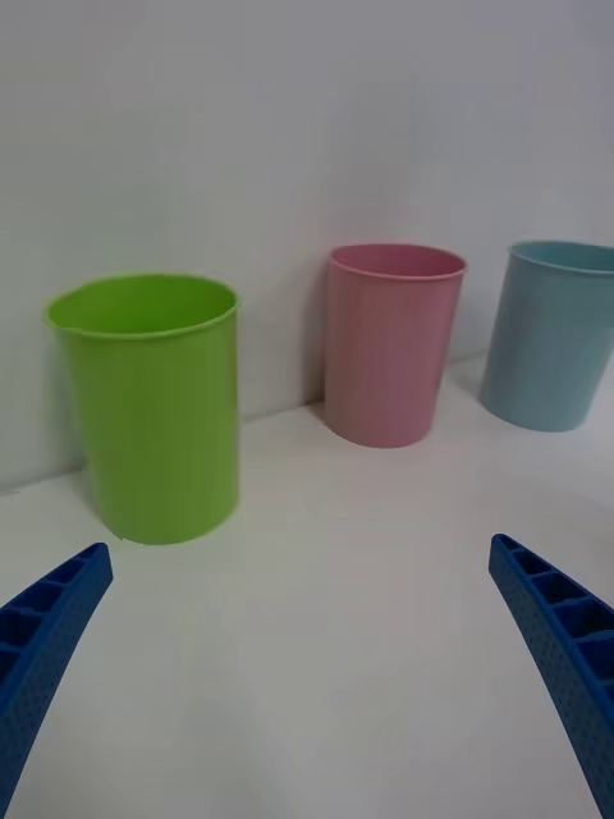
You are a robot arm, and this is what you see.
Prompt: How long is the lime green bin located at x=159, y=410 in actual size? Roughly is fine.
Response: 0.26 m

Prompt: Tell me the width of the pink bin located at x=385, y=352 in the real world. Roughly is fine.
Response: 0.15 m

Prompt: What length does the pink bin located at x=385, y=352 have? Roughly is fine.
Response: 0.26 m

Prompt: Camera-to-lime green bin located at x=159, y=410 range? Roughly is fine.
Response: 0.41 m

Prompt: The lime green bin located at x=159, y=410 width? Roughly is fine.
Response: 0.14 m

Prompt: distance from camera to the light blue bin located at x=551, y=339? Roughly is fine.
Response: 0.62 m

